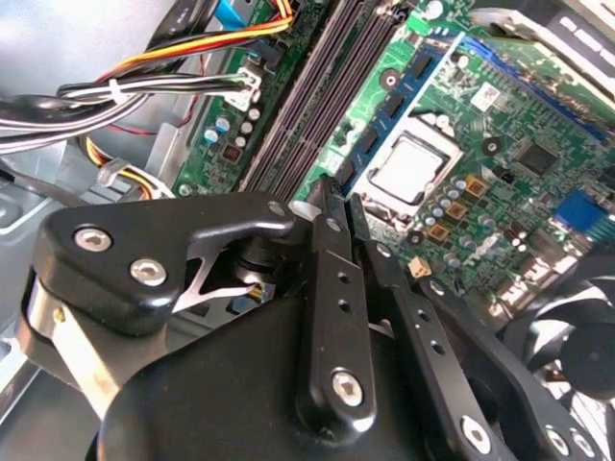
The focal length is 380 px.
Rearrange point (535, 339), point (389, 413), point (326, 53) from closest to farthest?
point (389, 413) → point (326, 53) → point (535, 339)

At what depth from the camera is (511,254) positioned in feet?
0.871

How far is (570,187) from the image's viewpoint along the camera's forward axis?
9.44 inches

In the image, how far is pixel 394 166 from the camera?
22.6 centimetres

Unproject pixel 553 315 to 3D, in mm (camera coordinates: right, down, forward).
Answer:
(139, 50, 213)

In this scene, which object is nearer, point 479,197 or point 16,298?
point 16,298

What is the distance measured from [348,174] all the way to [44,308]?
125 millimetres

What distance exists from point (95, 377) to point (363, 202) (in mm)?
194

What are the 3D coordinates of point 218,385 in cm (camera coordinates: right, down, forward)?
(-1.5, 2.6, 6.3)

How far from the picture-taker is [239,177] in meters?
0.229

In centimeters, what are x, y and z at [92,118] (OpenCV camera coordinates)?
(-9.1, -4.7, 16.2)

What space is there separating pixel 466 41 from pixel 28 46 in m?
0.234

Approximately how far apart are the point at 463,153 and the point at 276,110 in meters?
0.114

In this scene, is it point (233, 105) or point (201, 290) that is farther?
point (233, 105)

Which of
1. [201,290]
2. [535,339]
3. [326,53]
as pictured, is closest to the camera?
[201,290]

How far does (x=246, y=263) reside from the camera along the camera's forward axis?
113 mm

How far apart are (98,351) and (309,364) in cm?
3.7

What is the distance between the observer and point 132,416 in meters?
0.054

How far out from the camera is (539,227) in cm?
25.3

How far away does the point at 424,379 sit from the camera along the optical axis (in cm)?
7.6

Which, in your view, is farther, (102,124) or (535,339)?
(535,339)

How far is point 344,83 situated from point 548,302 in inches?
6.70

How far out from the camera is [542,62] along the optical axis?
14.7 cm
